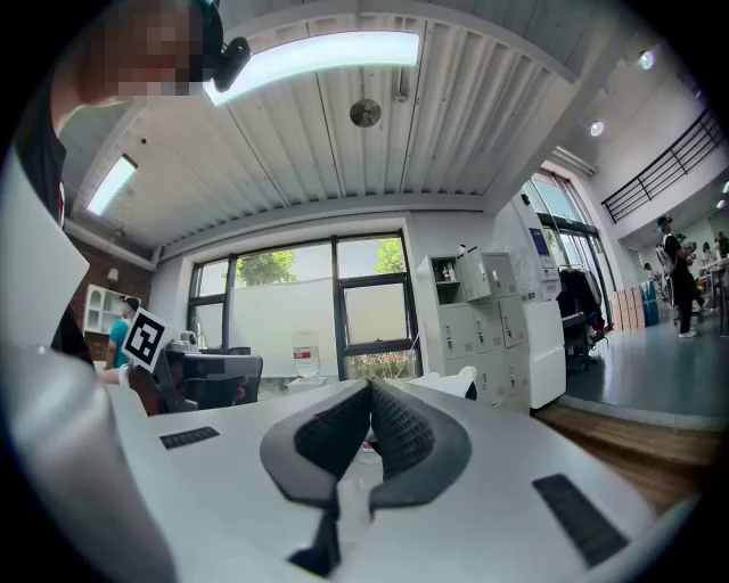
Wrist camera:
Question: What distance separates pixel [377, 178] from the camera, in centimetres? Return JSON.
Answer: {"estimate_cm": 182.9}

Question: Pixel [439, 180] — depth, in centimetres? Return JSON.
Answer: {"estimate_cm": 187.6}

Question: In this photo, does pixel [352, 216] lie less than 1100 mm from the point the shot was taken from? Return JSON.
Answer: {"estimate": false}

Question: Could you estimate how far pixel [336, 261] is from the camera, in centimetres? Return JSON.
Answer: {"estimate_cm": 229.6}

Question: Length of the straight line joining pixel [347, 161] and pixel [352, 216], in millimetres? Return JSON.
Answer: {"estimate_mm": 697}

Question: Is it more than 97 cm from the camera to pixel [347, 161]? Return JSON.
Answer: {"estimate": true}

